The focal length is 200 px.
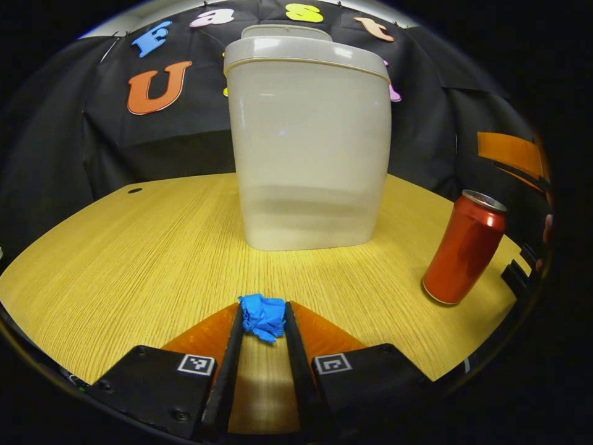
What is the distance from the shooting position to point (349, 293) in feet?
0.57

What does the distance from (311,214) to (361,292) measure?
107mm

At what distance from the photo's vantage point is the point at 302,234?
22.8 centimetres

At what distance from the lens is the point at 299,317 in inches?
4.77

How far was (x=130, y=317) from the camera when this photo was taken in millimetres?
111

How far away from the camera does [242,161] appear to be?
18.4 cm

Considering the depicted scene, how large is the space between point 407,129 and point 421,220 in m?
0.59

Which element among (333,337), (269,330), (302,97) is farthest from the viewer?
(302,97)

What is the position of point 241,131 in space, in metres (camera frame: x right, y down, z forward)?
(-0.051, -0.101, 0.169)

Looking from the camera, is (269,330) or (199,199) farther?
(199,199)

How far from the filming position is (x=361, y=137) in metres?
0.18

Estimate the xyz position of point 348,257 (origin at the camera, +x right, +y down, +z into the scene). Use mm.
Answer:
(63, 47, 228)

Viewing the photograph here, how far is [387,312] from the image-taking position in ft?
0.49

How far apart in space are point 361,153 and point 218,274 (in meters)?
0.21

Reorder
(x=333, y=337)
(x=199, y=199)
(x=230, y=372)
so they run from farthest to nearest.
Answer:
(x=199, y=199), (x=333, y=337), (x=230, y=372)

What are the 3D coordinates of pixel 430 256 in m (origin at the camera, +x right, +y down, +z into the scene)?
(0.191, 0.052, 0.227)

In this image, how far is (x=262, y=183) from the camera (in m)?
0.19

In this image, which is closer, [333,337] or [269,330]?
[333,337]

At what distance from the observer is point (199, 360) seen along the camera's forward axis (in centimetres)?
5.8

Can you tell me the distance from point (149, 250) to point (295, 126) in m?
0.25

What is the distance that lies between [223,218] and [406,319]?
306mm

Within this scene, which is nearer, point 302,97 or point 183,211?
point 302,97

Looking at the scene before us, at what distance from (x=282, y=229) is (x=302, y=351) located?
0.512 feet
